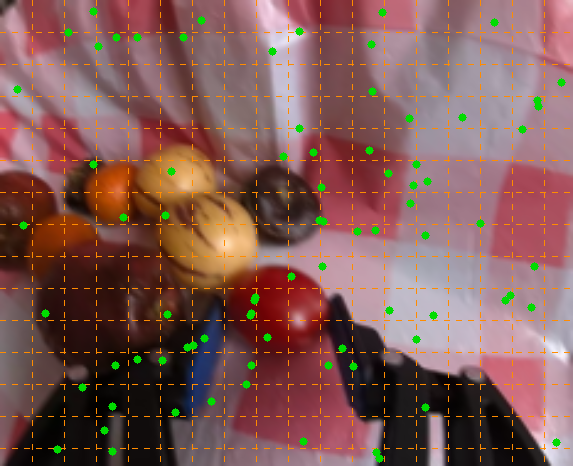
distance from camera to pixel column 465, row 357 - 11.1 cm
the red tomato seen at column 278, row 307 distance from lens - 9.8 cm
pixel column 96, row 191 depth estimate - 13.6 cm
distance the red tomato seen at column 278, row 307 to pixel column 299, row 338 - 1.4 cm
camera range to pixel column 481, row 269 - 12.9 cm
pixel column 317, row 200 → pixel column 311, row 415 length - 10.4 cm
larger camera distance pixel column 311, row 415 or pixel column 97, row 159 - pixel column 97, row 159
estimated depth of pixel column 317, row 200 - 14.8 cm
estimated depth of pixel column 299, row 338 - 9.8 cm
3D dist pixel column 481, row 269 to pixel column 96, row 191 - 22.2 cm
